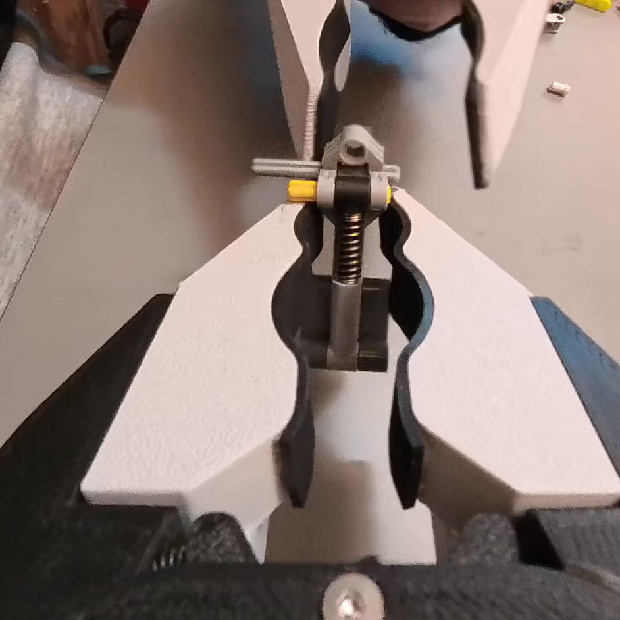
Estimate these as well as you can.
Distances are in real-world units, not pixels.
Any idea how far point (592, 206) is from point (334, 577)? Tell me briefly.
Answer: Looks like 225 mm.
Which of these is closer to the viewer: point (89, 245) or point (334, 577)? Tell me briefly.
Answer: That's point (334, 577).
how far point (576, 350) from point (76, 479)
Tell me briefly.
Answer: Roughly 72 mm in a straight line.
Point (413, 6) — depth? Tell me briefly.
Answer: The camera is 196 mm from point (413, 6).
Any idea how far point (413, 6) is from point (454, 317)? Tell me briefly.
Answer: They're about 165 mm apart.
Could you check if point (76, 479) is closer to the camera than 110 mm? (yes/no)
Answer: Yes
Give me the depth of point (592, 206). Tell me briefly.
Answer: Somewhere near 227 mm.
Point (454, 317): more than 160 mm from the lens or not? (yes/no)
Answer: No
